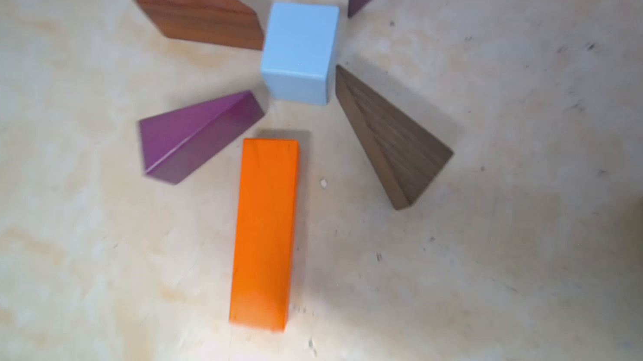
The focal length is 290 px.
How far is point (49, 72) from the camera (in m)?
0.18
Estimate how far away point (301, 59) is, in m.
0.12
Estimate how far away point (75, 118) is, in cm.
17.7
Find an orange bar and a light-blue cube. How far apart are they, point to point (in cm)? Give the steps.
Orange bar: pixel (264, 234), depth: about 13.6 cm
Light-blue cube: pixel (298, 52), depth: about 12.3 cm
Gap in the image plane: about 7.4 cm
Depth gap = 13.6 - 12.3 = 1.3 cm
Distance = sqrt(gap in the image plane^2 + depth gap^2) = sqrt(7.4^2 + 1.3^2) = 7.5 cm
